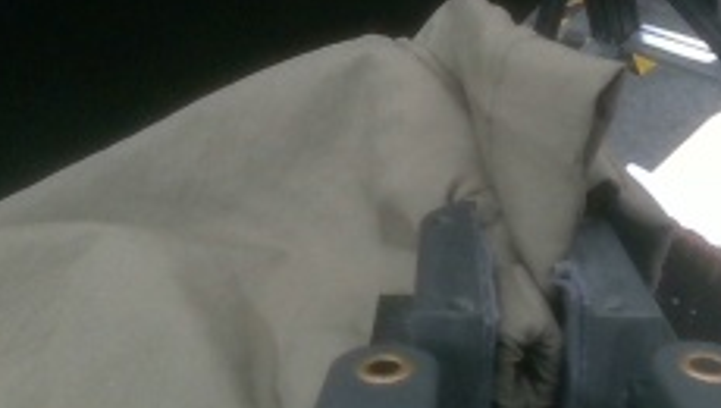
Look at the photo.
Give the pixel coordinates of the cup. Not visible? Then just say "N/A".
N/A

Give the pixel coordinates of the cloth. Not visible? Then just say "N/A".
column 173, row 290

